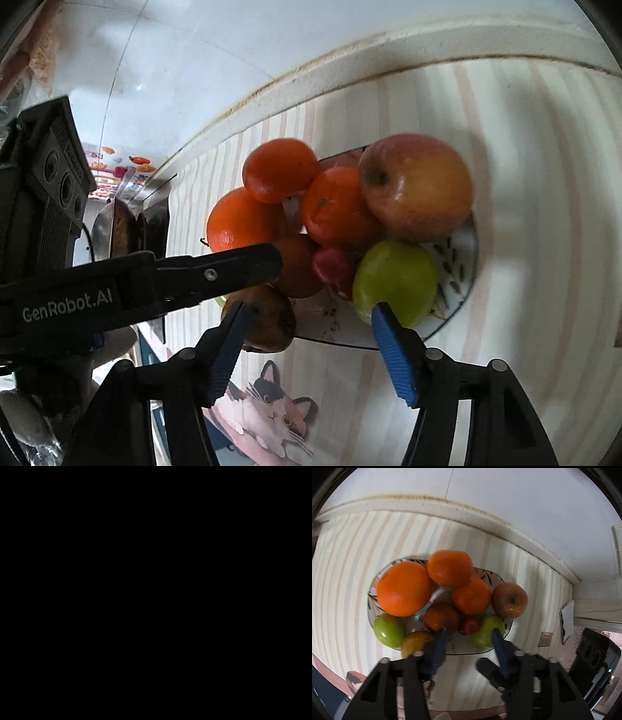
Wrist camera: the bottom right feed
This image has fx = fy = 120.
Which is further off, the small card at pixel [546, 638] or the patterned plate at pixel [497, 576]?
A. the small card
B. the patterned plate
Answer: A
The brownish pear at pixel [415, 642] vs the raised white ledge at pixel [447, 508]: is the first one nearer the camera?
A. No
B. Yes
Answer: B
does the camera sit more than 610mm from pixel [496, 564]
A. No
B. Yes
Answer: A
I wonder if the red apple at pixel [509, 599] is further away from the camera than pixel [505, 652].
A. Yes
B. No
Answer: A
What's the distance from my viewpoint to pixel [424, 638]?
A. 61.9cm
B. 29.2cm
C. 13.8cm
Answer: C
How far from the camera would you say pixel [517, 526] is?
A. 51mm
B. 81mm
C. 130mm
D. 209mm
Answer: D
